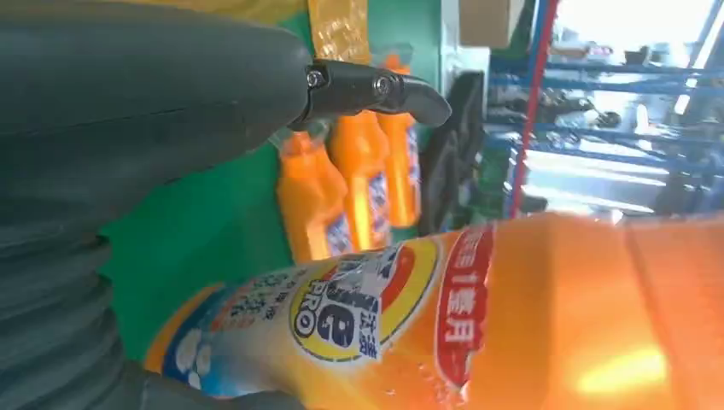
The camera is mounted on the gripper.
(1) What distance separates point (266, 266) from the camera? Give it in cm. A rough figure will do. Tell me briefly.
Solution: The depth of point (266, 266) is 37 cm.
(2) For this image, determine the depth of point (402, 123). Give it in cm. A rough figure will do. Tell me briefly.
Solution: Seen from the camera, point (402, 123) lies at a depth of 50 cm.
(3) So how far away from us is point (163, 192) in this picture? Give it in cm. A rough figure will do. Tell me briefly.
Solution: The z-distance from the camera to point (163, 192) is 25 cm.
(4) am i right that point (149, 321) is further from camera than point (283, 223)
(yes/no)
Solution: No.
(5) Between point (149, 321) and point (283, 223), how far is it? Give it in cm. A rough figure will do. Tell me briefly.
Solution: A straight line from point (283, 223) to point (149, 321) would be 15 cm long.
(6) How far into the scene is point (119, 293), counting from the camera? Give it in cm. A rough figure will do. Tell me briefly.
Solution: Point (119, 293) lies at roughly 23 cm from the camera.
